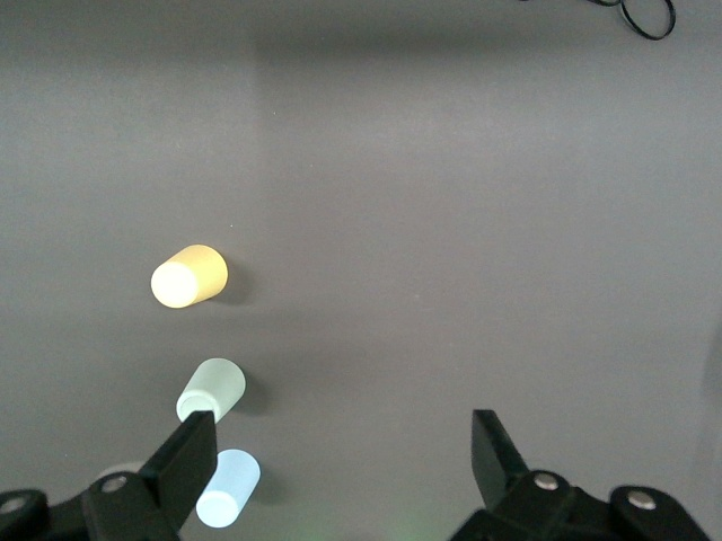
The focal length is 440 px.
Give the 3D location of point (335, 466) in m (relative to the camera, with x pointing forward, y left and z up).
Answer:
(0.664, 0.044, -0.296)

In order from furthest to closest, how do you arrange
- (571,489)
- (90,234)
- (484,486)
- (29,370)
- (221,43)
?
(29,370) > (90,234) > (221,43) > (484,486) > (571,489)

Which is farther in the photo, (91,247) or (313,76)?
(91,247)

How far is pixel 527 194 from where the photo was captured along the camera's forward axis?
578mm

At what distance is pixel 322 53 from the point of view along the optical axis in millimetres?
544

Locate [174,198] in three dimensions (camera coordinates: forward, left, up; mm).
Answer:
(582, 254, 98)

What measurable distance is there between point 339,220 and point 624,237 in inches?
15.28

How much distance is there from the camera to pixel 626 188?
57.5 cm

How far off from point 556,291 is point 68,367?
0.71 metres

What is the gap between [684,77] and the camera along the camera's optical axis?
547mm

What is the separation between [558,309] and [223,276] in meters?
0.47

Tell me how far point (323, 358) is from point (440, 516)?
12.61 inches

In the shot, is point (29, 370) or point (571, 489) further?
point (29, 370)

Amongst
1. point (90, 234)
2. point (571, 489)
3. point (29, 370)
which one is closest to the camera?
point (571, 489)

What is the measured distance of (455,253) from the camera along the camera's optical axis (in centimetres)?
59.5

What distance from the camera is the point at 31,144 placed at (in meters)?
0.57

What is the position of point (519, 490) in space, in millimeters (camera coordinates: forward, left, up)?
(103, -37, -52)

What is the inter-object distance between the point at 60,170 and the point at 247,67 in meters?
0.29

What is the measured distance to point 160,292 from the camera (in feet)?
1.71

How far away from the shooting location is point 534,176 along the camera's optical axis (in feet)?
1.88

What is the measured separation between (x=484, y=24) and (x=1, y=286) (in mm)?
740

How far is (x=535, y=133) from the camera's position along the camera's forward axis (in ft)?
1.84

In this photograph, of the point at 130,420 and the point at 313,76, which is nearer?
the point at 313,76
